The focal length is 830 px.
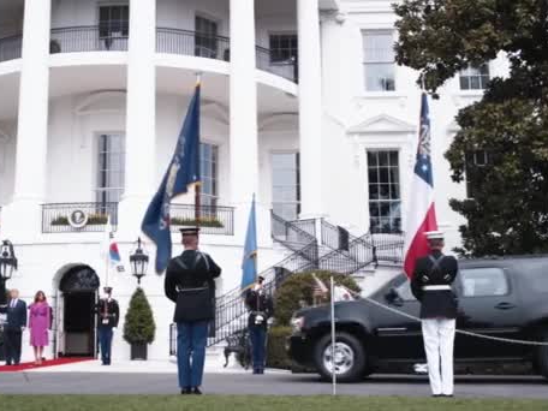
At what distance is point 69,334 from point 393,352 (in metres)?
14.8

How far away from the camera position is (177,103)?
88.2 ft

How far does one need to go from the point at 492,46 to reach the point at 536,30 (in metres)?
1.67

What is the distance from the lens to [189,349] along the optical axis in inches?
355

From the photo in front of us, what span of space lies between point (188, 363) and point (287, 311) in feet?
31.8

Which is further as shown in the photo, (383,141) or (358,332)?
(383,141)

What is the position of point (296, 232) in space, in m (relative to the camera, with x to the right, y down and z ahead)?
(0.69, 0.84, 25.87)

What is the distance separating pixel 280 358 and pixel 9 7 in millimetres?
17600

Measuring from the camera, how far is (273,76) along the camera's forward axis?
87.1ft

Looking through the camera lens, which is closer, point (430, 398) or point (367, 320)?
point (430, 398)

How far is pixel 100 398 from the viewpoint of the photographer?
8521 mm

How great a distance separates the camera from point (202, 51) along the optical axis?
2736cm

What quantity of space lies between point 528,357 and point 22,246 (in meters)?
15.5

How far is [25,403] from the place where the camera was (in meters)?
7.80

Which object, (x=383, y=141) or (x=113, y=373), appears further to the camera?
(x=383, y=141)

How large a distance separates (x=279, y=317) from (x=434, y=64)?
21.4 ft

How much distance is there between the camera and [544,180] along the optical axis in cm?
1864

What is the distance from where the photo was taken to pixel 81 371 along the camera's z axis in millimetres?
16613

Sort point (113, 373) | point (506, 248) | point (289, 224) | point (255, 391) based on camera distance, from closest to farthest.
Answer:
point (255, 391), point (113, 373), point (506, 248), point (289, 224)

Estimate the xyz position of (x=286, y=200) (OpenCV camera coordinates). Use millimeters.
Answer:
(453, -195, 29911)

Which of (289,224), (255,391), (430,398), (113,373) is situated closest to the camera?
(430,398)

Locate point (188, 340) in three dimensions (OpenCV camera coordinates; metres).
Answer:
(-0.93, 1.47, 9.01)

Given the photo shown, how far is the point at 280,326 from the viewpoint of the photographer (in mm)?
18415
